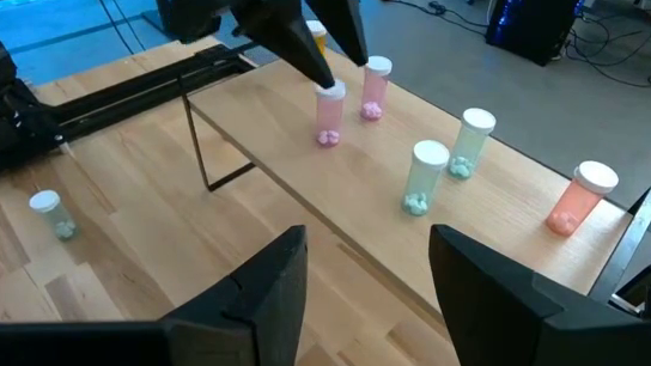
Query: If a laser pointer held at the pink bottle at 330,115 put its dot on the red-orange bottle at 578,199, in which direction across the image was it shining, left or right?
Result: Right
Query: Suppose the red-orange bottle at 578,199 were carried across to the other side of the gripper. Would the gripper then be to the right of it, as the camera sees it?
Result: Yes
